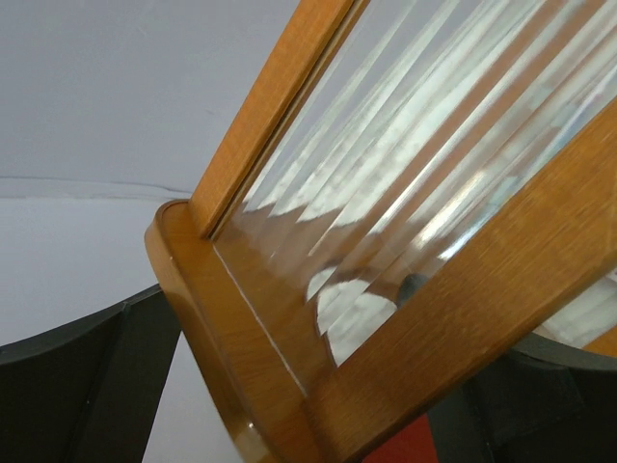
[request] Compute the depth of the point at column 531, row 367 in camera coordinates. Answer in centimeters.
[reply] approx. 6.6cm
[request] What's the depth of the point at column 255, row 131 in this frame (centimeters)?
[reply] approx. 12.5cm
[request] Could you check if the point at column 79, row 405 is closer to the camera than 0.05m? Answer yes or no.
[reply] no
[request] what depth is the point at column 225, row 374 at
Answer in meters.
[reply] approx. 0.100m
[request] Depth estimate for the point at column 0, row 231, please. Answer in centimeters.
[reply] approx. 38.6cm
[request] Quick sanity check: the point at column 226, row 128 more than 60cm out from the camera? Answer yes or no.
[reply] no
